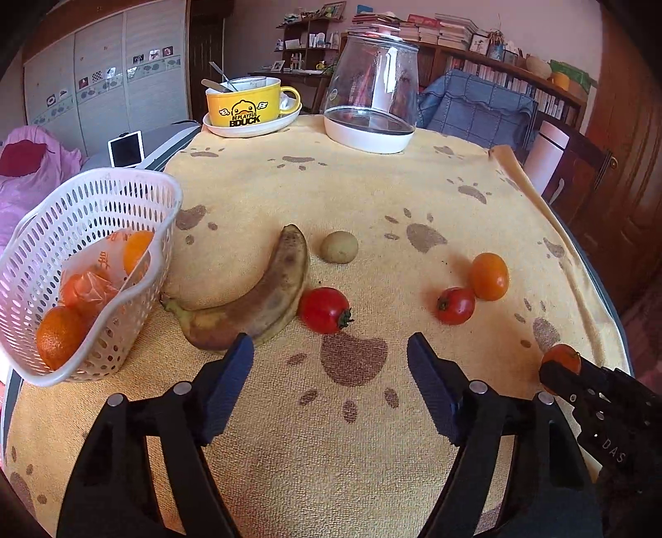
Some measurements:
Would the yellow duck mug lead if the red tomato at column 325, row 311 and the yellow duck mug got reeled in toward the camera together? No.
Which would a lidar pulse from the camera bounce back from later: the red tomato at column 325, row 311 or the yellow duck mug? The yellow duck mug.
